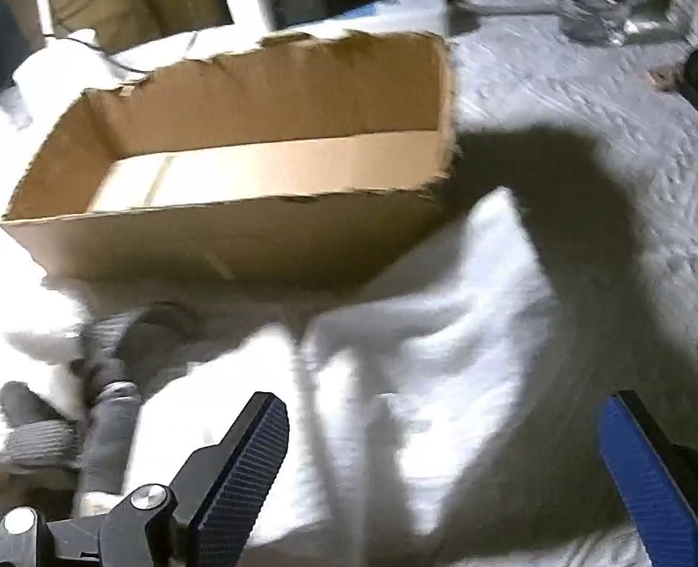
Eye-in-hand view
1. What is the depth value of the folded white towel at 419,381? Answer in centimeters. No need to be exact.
19cm
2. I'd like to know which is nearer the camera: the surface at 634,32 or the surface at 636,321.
The surface at 636,321
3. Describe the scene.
An open cardboard box with rough-cut edges sits on a pale, wrinkled cloth surface. In front of it lies a crumpled white cloth between two gripper fingers, with another dark gripper-like device at the left. Various items are partly visible in the background.
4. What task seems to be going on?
Handling or folding a white cloth
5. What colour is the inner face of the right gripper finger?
Blue
